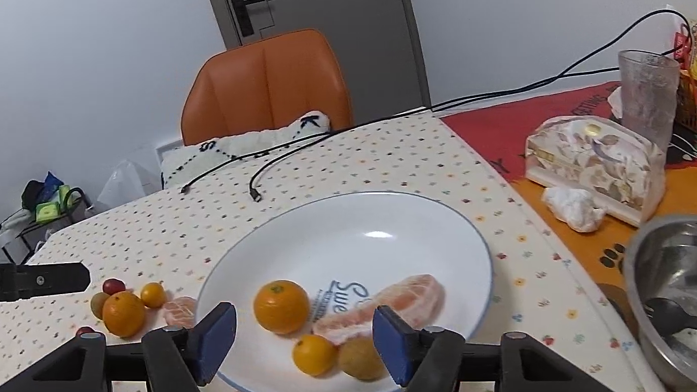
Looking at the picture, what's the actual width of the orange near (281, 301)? about 38 millimeters
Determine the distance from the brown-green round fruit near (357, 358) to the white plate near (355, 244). about 127 millimeters
